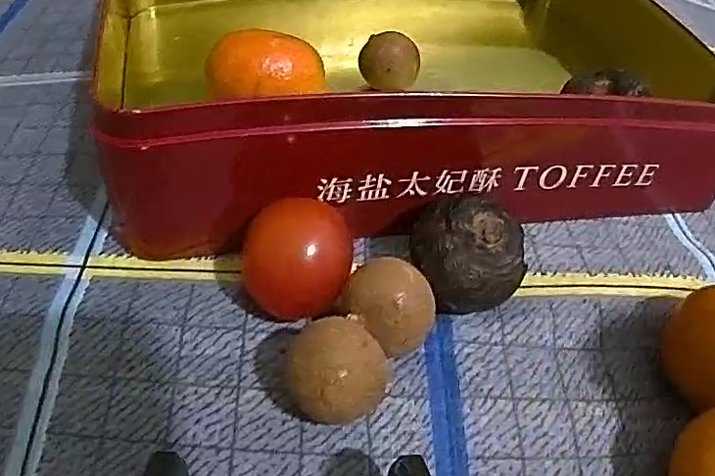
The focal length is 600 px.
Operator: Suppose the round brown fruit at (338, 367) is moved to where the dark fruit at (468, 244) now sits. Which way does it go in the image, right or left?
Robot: Right.
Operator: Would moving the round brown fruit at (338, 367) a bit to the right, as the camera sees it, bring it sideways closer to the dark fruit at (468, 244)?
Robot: Yes.
